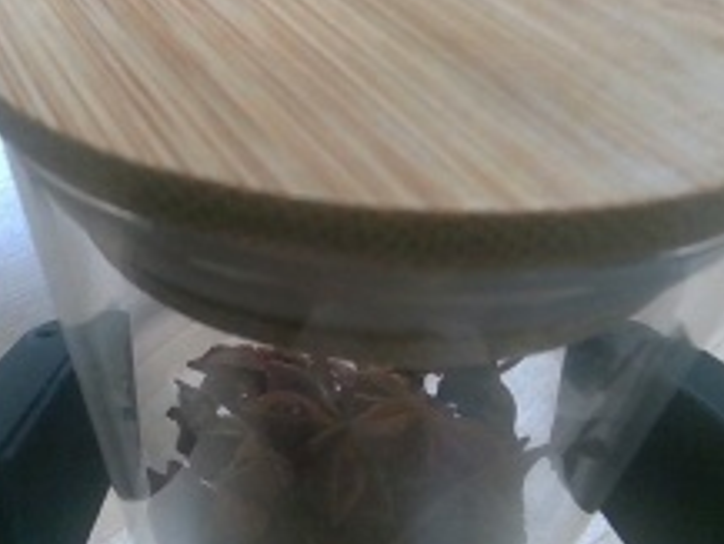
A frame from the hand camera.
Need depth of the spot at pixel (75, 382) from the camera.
About 3.1 inches.

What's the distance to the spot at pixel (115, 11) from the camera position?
About 1.7 inches.

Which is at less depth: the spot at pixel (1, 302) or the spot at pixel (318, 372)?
The spot at pixel (318, 372).

